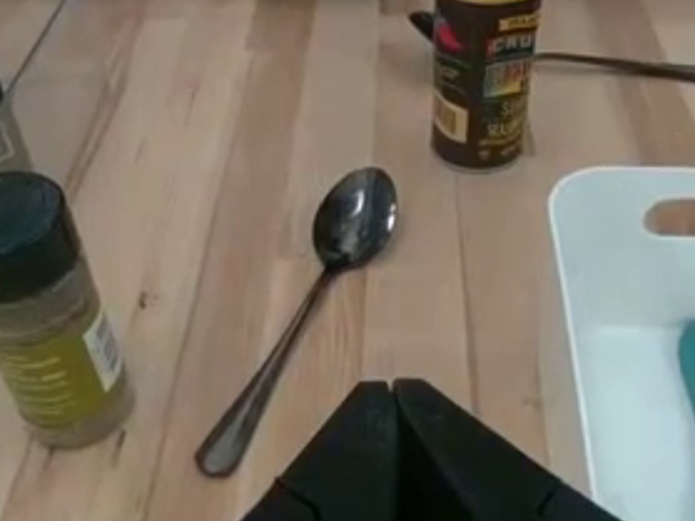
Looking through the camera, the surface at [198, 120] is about 474 millimeters away.
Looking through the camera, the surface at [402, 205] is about 411 millimeters away.
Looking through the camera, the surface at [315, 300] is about 367 millimeters away.
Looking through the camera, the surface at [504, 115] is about 408 millimeters away.
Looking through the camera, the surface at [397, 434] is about 87 millimeters away.
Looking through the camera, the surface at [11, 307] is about 259 millimeters away.
